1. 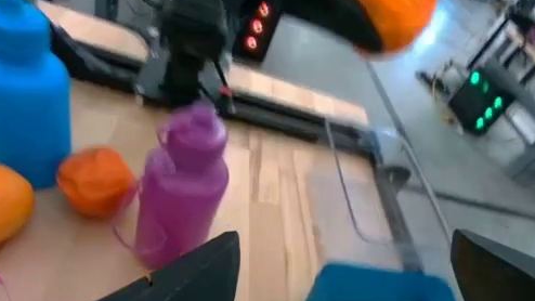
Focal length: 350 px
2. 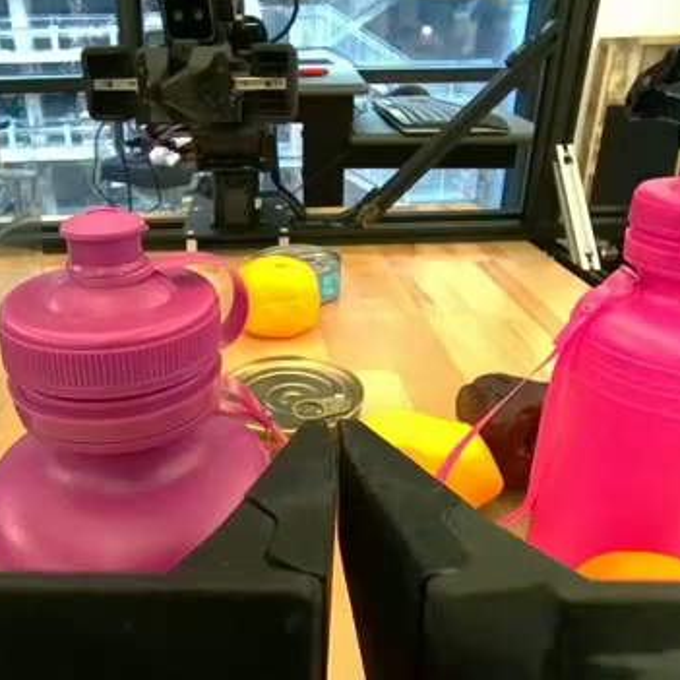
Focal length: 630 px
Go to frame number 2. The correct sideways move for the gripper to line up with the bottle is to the right.
